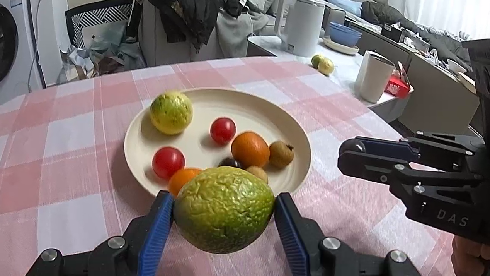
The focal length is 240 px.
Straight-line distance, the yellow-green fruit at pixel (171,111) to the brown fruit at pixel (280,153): 12 centimeters.
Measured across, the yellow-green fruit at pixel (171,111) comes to 5 centimeters.
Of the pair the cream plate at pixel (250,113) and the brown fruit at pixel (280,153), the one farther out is the cream plate.
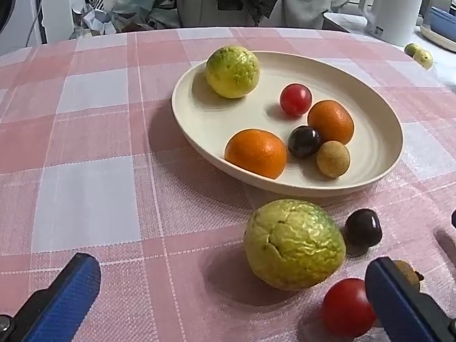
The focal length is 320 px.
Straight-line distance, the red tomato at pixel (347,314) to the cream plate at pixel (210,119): 19 centimeters.
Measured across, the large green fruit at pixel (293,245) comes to 5 centimeters.
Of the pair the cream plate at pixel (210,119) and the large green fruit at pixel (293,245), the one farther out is the cream plate.
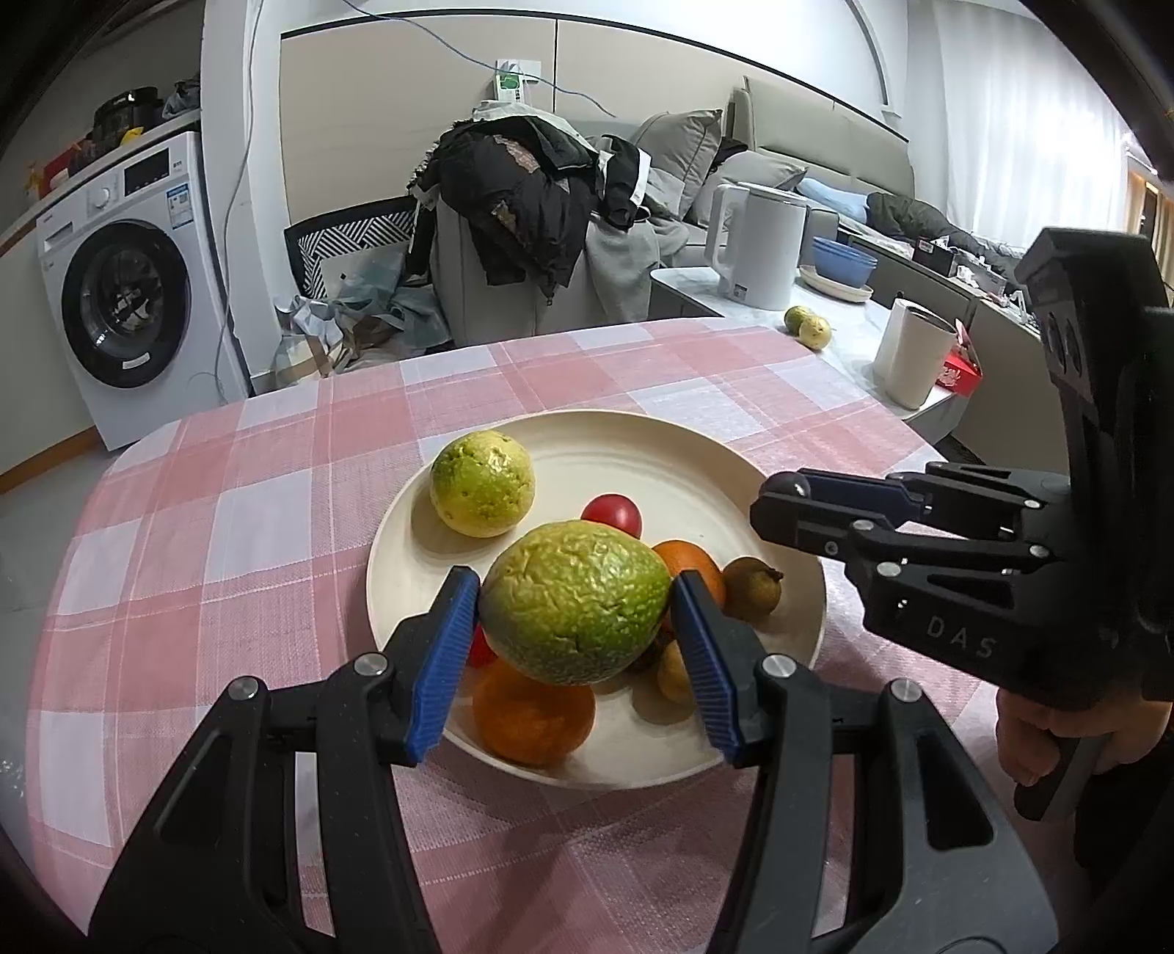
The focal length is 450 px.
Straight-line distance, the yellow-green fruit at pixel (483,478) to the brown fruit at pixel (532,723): 10 centimeters.
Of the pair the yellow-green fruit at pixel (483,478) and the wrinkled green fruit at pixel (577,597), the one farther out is the yellow-green fruit.
